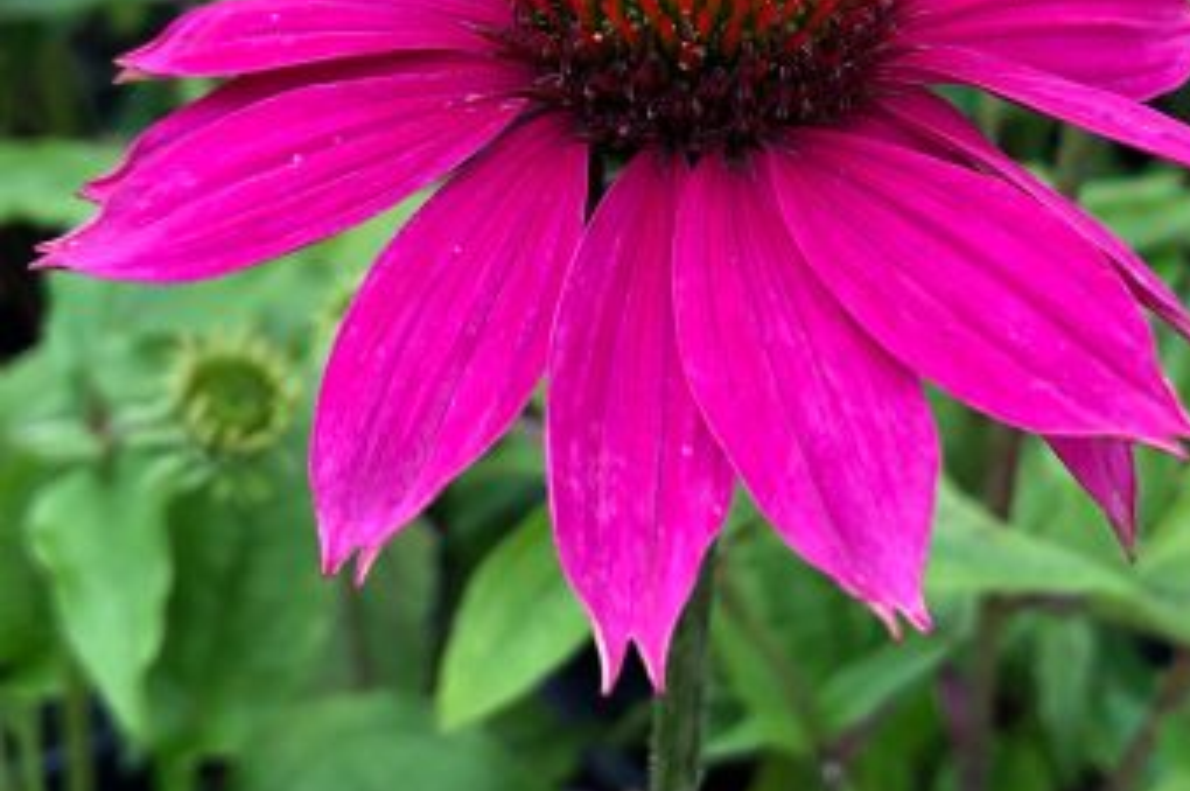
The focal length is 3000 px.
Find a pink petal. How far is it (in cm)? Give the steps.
Position in the image: (631, 428)
Edges: (624, 169), (652, 680)
Apparent size = √((652 − 624)² + (680 − 169)²) = 512 px
Actual size ≈ 4.2 cm
Distance = focal length × actual size ÷ apparent size = 3000 × 4.2 ÷ 512 = 24.6 cm
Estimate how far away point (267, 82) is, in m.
0.27
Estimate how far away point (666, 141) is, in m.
0.27
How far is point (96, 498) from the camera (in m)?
0.35
